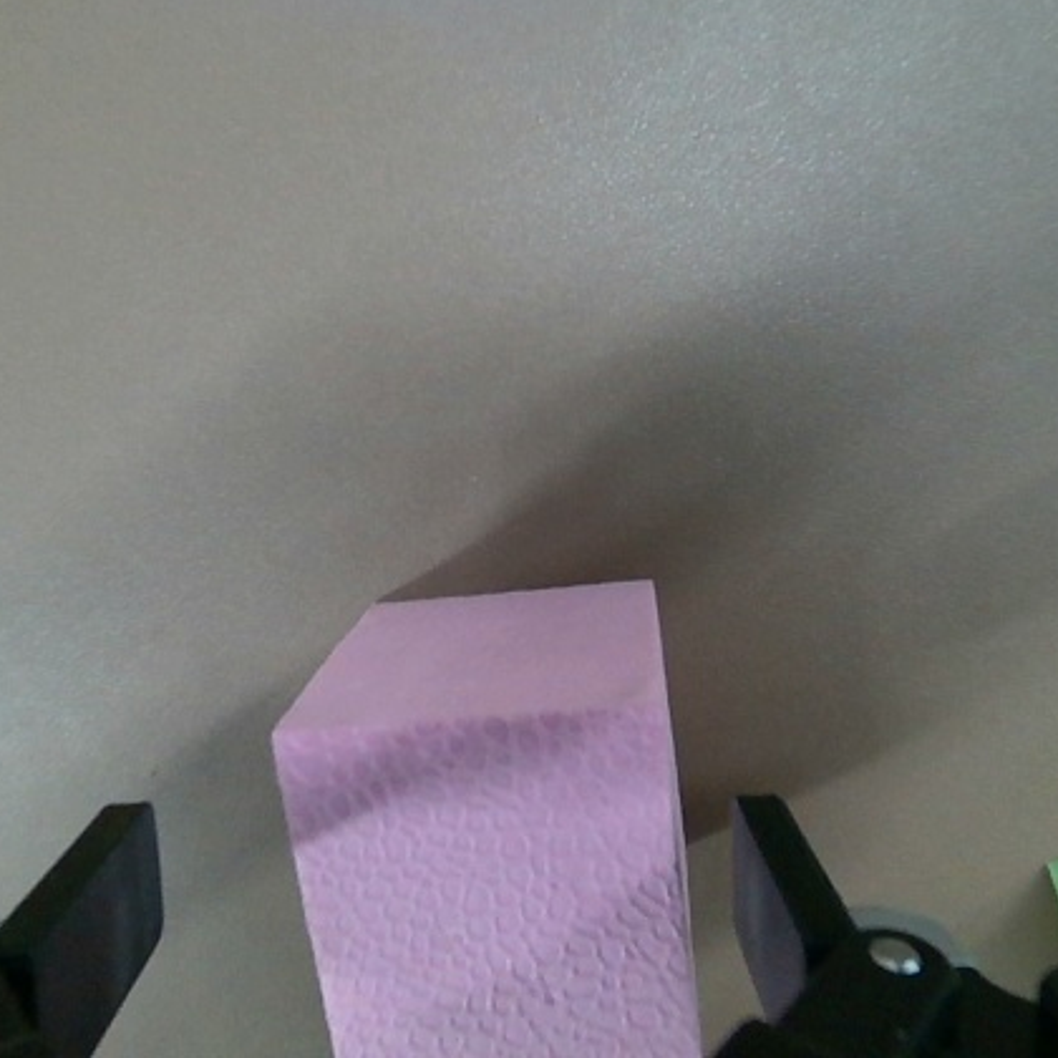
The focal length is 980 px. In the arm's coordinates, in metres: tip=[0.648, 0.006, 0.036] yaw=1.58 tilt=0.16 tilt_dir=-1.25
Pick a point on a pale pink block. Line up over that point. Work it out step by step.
Pale pink block: at (484, 860)
Where the gripper would land: (448, 812)
Offset right in the image: about 0.009 m
Offset up in the image: about 0.004 m
Image right, in the arm's axes = (cos(yaw), sin(yaw)) = (cos(1.58), sin(1.58)) = (-0.009, 1.000)
Image up, in the arm's axes = (-sin(yaw), cos(yaw)) = (-1.000, -0.009)
Move = offset right * image right + offset up * image up = 0.009 * (-0.009, 1.000) + 0.004 * (-1.000, -0.009) = (-0.004, 0.009) m
Goal = tip + move = (0.648, 0.006) + (-0.004, 0.009) = (0.644, 0.015) m
Length of the move = sqrt((-0.004)^2 + 0.009^2) = 0.010 m
Lined up before the move (within 0.02 m)? 0.010 < 0.02, so yes
